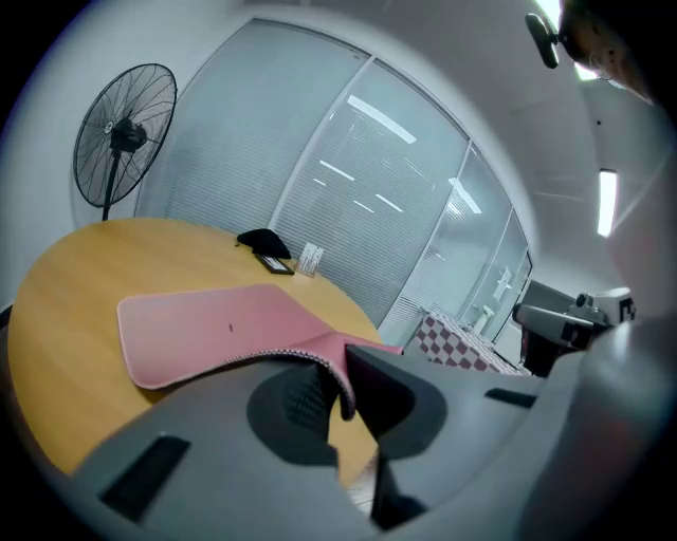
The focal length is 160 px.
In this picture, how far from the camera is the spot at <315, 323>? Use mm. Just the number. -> 390
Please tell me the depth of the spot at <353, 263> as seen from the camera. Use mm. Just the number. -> 1091
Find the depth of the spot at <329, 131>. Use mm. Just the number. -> 783
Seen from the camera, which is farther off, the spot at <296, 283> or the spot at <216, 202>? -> spot at <216, 202>
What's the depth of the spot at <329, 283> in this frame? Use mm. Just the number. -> 781
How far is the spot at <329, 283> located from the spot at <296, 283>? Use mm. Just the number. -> 230
